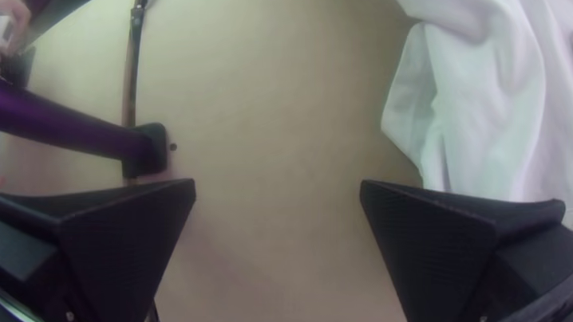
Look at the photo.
Length of the straight line joining point (390, 137) and point (264, 89)? Give it in millimeters. approx. 107 millimeters
What's the range from the camera to point (264, 89)? Give it in millimeters. approx. 219 millimeters
Judging by depth only, is point (358, 1) nearer to the viewer than point (434, 221)? Return a boolean. false
Where along the depth axis is point (354, 153), counting from the camera? Give it in millimeters. approx. 202 millimeters
What depth would a depth sensor at the camera report for point (278, 300)? Give it in millimeters. approx. 201 millimeters
Find the real distance, not the image one, between point (273, 185) and point (358, 1). Give it in millimeters. approx. 178 millimeters
Where along the depth axis is point (390, 137), counting from the camera? Give it in millimeters. approx. 192 millimeters
